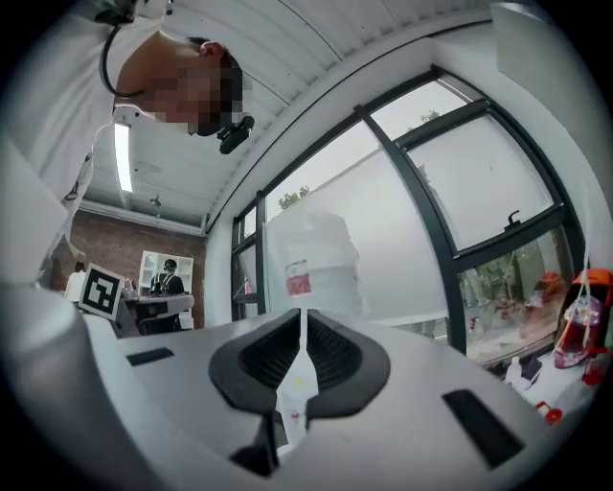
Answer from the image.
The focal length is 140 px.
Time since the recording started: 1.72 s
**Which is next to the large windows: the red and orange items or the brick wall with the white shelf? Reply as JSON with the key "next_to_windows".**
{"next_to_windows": "red and orange items"}

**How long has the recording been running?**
1.72 seconds

**How far off is the point at (363,146) from whoever took this picture? Use meters. Answer in JSON.**
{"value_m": 1.072}

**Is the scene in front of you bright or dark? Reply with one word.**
Bright

**For the bottle at (315,260) and the point at (276,167), which is farther from the camera? Answer in JSON.**
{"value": "point at (276,167)"}

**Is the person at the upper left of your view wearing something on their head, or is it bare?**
Wearing a head-mounted device

